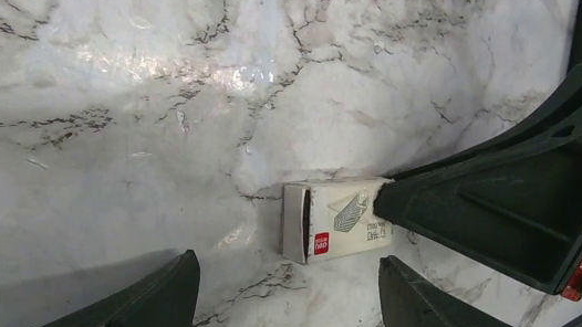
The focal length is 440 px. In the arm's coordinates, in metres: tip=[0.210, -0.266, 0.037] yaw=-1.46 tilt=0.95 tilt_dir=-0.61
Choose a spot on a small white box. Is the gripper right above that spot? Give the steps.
Small white box: pixel (330, 222)
Going straight down, the gripper lands at: (244, 249)
Error right in the image ~ 0.032 m
Error up in the image ~ 0.008 m
Image right, in the arm's axes = (cos(yaw), sin(yaw)) = (cos(-1.46), sin(-1.46)) = (0.111, -0.994)
Image up, in the arm's axes = (-sin(yaw), cos(yaw)) = (0.994, 0.111)
Move = error right * image right + error up * image up = 0.032 * (0.111, -0.994) + 0.008 * (0.994, 0.111) = (0.012, -0.031) m
Target = tip + move = (0.210, -0.266) + (0.012, -0.031) = (0.222, -0.297) m
Distance to move = sqrt(0.012**2 + (-0.031)**2) = 0.033 m
Lined up (within 0.02 m)? 0.033 >= 0.02, so no
